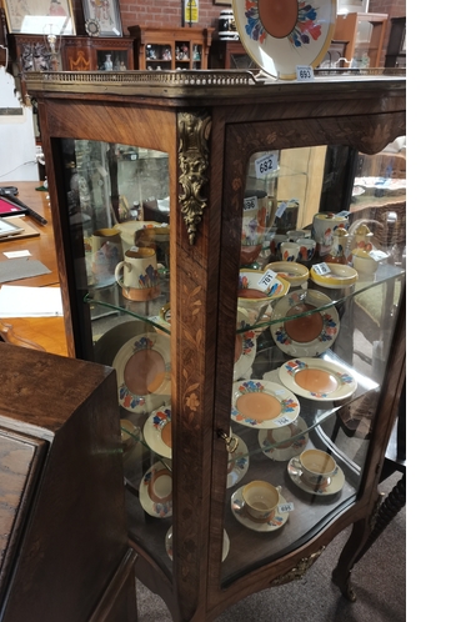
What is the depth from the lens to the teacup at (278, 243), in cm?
85.8
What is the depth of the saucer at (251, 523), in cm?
104.6
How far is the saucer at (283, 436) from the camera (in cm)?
102.3
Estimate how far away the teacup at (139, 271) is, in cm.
79.6
